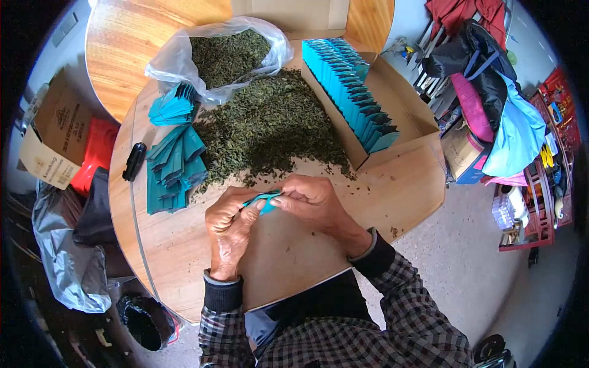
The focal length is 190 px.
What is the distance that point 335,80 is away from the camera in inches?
13.00

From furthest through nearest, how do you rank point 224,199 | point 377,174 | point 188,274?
point 377,174 → point 188,274 → point 224,199

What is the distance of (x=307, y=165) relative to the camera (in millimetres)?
410

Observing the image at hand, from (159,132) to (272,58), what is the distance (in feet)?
1.248

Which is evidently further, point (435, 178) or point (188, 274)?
point (435, 178)

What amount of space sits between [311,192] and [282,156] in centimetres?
16.5

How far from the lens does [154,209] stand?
319 millimetres

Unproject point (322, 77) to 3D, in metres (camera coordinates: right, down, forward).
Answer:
(0.057, -0.255, 0.365)

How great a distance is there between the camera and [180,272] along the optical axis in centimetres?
32.6

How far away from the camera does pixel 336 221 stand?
28.3 centimetres

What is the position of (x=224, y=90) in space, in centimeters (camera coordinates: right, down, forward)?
(-16.3, -22.6, 35.7)

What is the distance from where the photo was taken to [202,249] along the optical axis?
35.0cm

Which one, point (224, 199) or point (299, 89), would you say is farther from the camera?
point (299, 89)

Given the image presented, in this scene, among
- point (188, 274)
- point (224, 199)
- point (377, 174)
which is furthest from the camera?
point (377, 174)

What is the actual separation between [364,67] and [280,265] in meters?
0.471

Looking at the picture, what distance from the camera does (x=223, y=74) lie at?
0.411 meters

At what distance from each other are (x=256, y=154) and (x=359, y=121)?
222mm

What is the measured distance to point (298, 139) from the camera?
1.315 feet

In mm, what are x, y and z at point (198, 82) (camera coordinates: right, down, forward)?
(-245, -272, 366)

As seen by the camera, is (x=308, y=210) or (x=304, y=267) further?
(x=304, y=267)

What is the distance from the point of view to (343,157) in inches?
16.30

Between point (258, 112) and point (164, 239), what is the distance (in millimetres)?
361

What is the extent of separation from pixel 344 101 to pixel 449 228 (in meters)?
1.505
